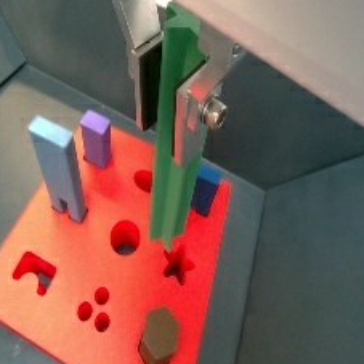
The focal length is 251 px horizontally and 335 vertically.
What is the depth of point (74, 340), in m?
0.243
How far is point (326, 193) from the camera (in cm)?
33.1
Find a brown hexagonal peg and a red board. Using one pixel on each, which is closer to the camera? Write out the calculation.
Brown hexagonal peg: at (157, 342), depth ~ 20.3 cm
Red board: at (53, 273), depth ~ 29.0 cm
Comparison: 20.3 < 29.0
Answer: brown hexagonal peg
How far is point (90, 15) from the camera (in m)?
0.391
